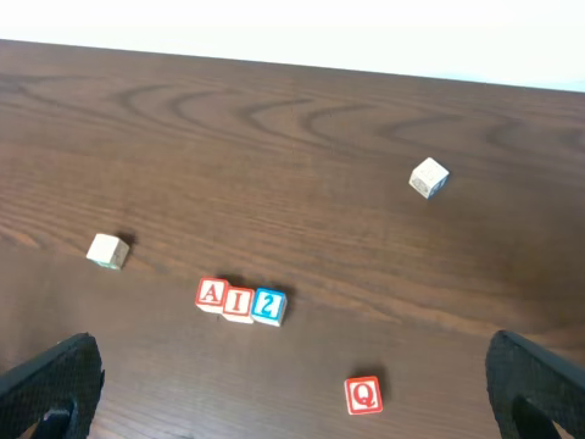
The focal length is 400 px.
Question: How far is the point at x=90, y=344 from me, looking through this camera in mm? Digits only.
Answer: 92

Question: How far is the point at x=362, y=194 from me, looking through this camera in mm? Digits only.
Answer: 489

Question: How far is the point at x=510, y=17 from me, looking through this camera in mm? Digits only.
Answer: 471

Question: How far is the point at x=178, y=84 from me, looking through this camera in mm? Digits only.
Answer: 599

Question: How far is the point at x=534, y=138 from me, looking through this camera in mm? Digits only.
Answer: 503

